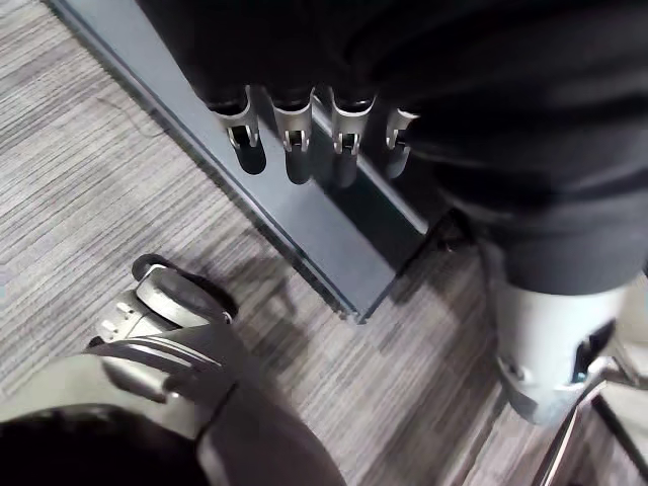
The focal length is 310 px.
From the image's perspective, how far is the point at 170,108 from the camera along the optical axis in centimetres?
43.5

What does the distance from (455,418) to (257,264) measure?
56.4 centimetres

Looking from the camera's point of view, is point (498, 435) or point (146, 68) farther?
point (498, 435)

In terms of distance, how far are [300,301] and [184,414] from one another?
481 mm

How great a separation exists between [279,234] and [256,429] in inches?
13.64

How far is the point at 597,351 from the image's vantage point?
0.103m

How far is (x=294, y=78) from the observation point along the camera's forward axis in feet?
0.261

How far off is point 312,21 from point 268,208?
0.415 meters

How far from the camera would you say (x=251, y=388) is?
0.561ft

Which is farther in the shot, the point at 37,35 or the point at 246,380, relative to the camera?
the point at 37,35

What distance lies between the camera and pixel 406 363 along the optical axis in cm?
67.6

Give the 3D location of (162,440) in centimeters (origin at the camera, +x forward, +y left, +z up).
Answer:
(11.9, 6.6, -7.3)

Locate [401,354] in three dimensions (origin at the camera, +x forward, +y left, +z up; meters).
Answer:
(0.674, -0.150, -0.225)

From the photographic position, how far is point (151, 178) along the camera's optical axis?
543 mm

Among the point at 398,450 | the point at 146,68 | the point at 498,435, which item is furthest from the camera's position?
the point at 498,435

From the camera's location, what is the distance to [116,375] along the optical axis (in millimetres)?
140

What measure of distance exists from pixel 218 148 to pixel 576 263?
18.25 inches

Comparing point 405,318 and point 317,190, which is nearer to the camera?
point 317,190

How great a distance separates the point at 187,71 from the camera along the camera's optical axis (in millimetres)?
84

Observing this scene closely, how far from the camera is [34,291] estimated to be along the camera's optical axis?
47.4 cm

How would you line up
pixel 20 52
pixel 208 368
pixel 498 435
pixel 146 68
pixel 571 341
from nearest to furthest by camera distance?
pixel 571 341 → pixel 208 368 → pixel 146 68 → pixel 20 52 → pixel 498 435

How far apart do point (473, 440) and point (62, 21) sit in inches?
45.67

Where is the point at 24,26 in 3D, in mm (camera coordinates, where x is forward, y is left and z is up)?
(491, 510, 372)
